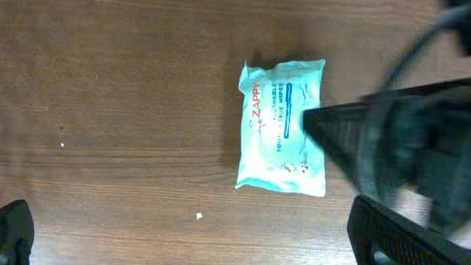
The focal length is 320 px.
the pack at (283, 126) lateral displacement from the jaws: right: 7.9cm
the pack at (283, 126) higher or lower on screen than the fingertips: higher
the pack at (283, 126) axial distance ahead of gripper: 17.2cm
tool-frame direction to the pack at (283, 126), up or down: down
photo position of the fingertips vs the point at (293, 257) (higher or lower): higher
